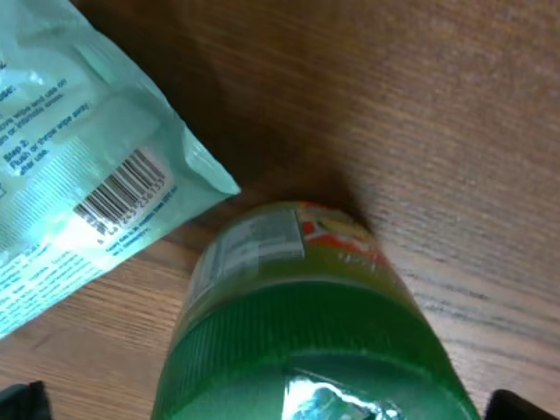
Question: In terms of the image's left and right, which way does the white barcode label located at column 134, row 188 go to reach the green-lidded jar?
Options: left | right
Answer: right

Question: Is the hand placed to the right of the mint-green packet?
Options: No | Yes
Answer: Yes

Question: With respect to the camera, is the green-lidded jar moved farther or closer when it's brought to the mint-green packet?
Options: closer | farther
Answer: farther

Question: Would carrying the white barcode label to the green-lidded jar move it farther from the camera or closer to the camera?
Options: farther | closer
Answer: closer

Question: Should the green-lidded jar go down or up in the frame in order to reach the white barcode label?
Options: down | up
Answer: up

Question: In the photo, compared with the mint-green packet, is the green-lidded jar down or up?
Options: up | down
Answer: down

